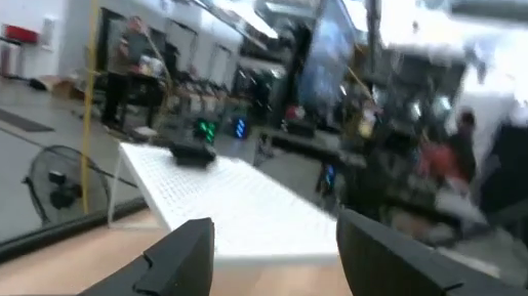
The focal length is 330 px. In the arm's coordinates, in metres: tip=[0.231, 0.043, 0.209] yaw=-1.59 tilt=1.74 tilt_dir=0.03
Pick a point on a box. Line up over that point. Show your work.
Box: at (219, 196)
Spot straight below the gripper: below the image
Offset right in the image ≈ -0.017 m
Offset up in the image ≈ 0.261 m
Image right, in the arm's axes = (cos(yaw), sin(yaw)) = (cos(-1.59), sin(-1.59)) = (-0.019, -1.000)
Image up, in the arm's axes = (-sin(yaw), cos(yaw)) = (1.000, -0.019)
Move = offset right × image right + offset up × image up = -0.017 × (-0.019, -1.000) + 0.261 × (1.000, -0.019) = (0.261, 0.012) m
Goal = tip + move = (0.231, 0.043) + (0.261, 0.012) = (0.492, 0.055) m
Length of the move = √(0.261² + 0.012²) = 0.261 m
Lined up before the move (within 0.02 m)? 0.261 ≥ 0.02, so no
